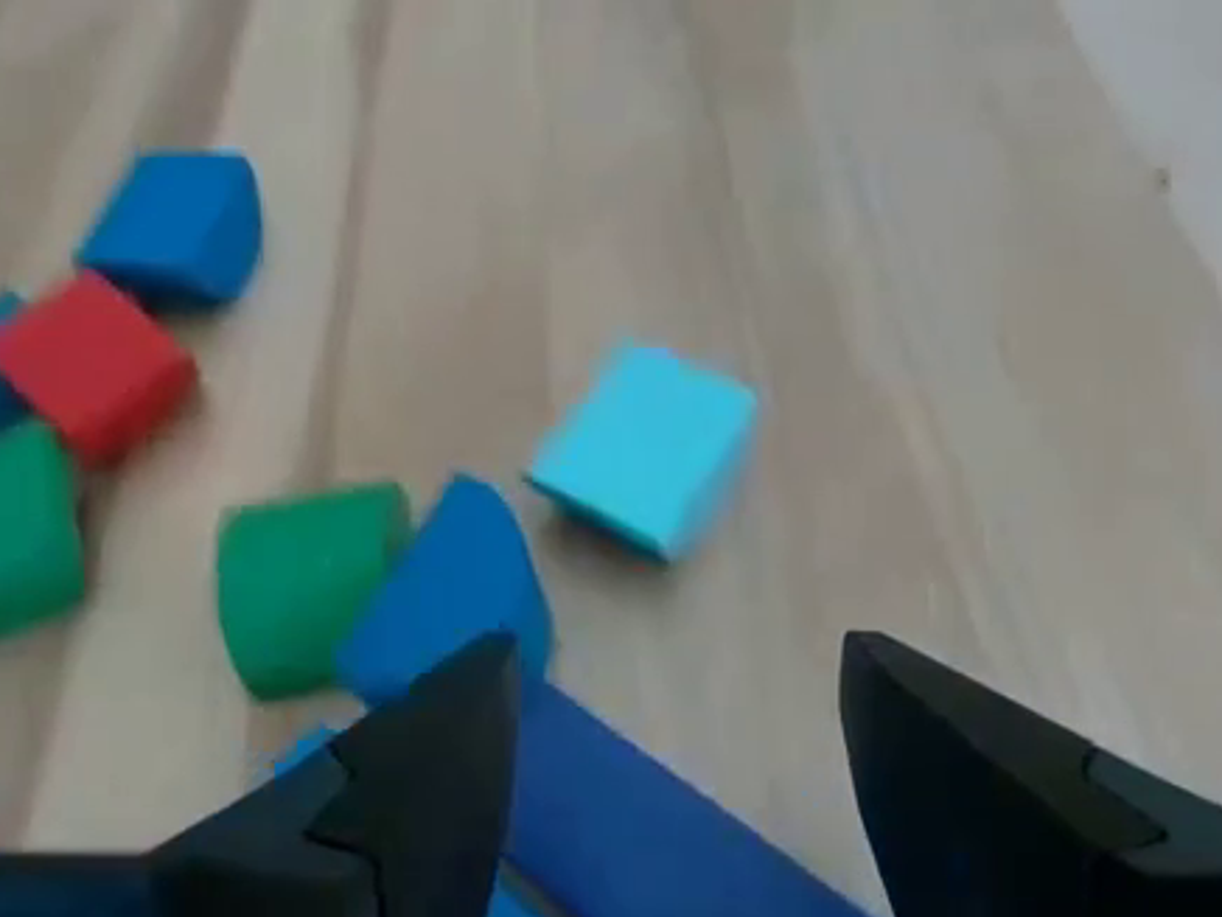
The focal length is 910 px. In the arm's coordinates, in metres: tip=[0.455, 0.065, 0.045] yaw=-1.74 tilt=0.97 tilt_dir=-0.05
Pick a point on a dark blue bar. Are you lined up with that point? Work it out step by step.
Dark blue bar: pixel (657, 859)
Going straight down, the gripper lands at: (708, 788)
Error right in the image ≈ -0.008 m
Error up in the image ≈ -0.014 m
Image right, in the arm's axes = (cos(yaw), sin(yaw)) = (cos(-1.74), sin(-1.74)) = (-0.168, -0.986)
Image up, in the arm's axes = (-sin(yaw), cos(yaw)) = (0.986, -0.168)
Move = error right × image right + error up × image up = -0.008 × (-0.168, -0.986) + (-0.014) × (0.986, -0.168) = (-0.012, 0.010) m
New position = tip + move = (0.455, 0.065) + (-0.012, 0.010) = (0.443, 0.075) m
Length of the move = √((-0.012)² + 0.010²) = 0.016 m
Lined up (within 0.02 m)? 0.016 < 0.02, so yes
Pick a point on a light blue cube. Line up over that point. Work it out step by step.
Light blue cube: pixel (646, 447)
Going straight down, the gripper lands at: (708, 788)
Error right in the image ≈ -0.005 m
Error up in the image ≈ 0.056 m
Image right, in the arm's axes = (cos(yaw), sin(yaw)) = (cos(-1.74), sin(-1.74)) = (-0.168, -0.986)
Image up, in the arm's axes = (-sin(yaw), cos(yaw)) = (0.986, -0.168)
Move = error right × image right + error up × image up = -0.005 × (-0.168, -0.986) + 0.056 × (0.986, -0.168) = (0.056, -0.004) m
New position = tip + move = (0.455, 0.065) + (0.056, -0.004) = (0.511, 0.061) m
Length of the move = √(0.056² + (-0.004)²) = 0.056 m
Lined up already (within 0.02 m)? 0.056 ≥ 0.02, so no
